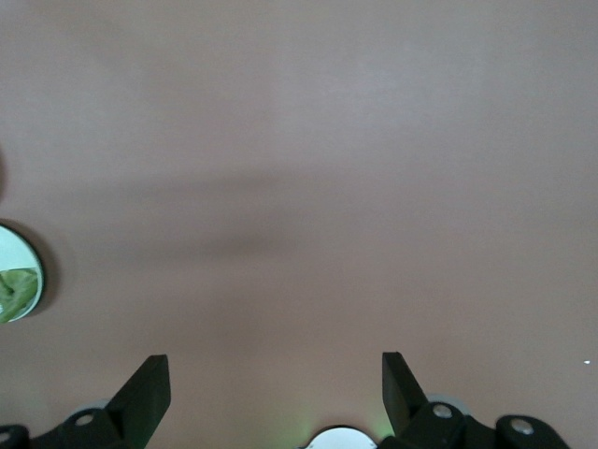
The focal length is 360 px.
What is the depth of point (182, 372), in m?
0.731
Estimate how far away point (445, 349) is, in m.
0.694
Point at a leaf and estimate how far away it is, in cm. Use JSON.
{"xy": [20, 282], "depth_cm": 65.7}
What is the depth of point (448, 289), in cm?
66.1
